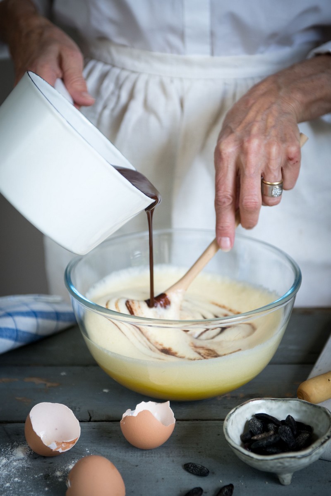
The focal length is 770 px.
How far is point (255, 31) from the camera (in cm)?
87.4
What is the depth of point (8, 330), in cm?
77.7
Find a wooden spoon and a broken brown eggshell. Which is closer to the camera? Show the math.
Wooden spoon: at (188, 277), depth: about 77.6 cm
Broken brown eggshell: at (148, 424), depth: about 62.4 cm
Depths: 62.4 < 77.6
Closer: broken brown eggshell
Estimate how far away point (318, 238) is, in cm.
95.9
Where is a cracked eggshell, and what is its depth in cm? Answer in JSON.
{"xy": [51, 429], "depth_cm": 63.8}
